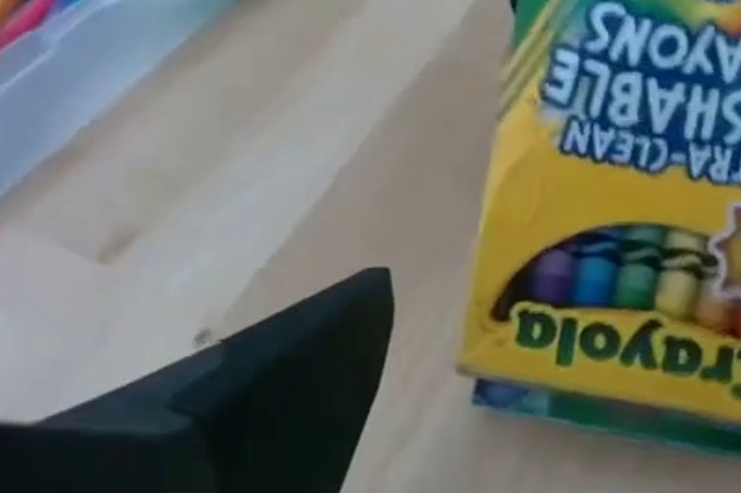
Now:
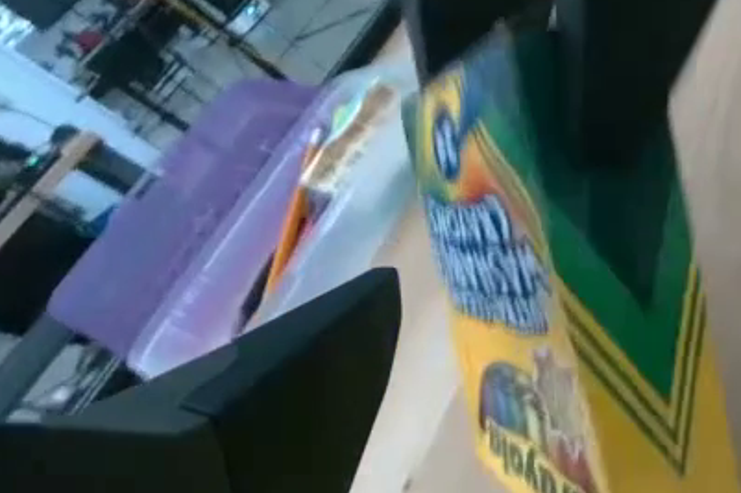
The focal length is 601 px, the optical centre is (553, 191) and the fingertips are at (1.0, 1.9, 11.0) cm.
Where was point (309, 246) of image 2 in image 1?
[79, 13]
